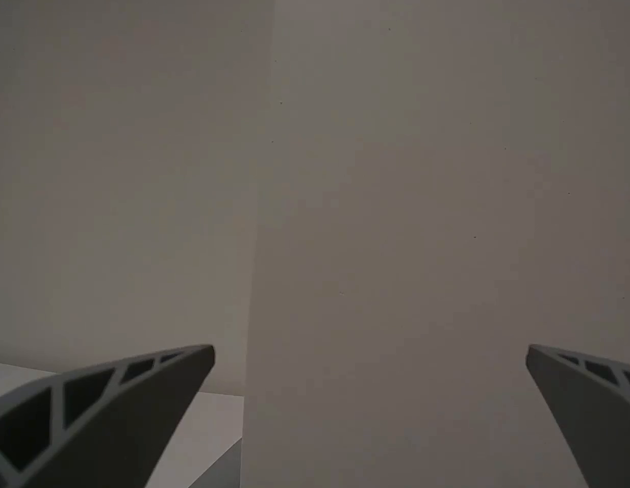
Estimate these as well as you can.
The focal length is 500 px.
Looking at the surface at (242, 105) and the surface at (315, 33), the camera sits closer to the surface at (315, 33).
In the depth comparison of the surface at (293, 6) and the surface at (12, 53), the closer one is the surface at (293, 6).
The estimated distance from the surface at (242, 105) to the surface at (12, 53) is 29.5 cm.
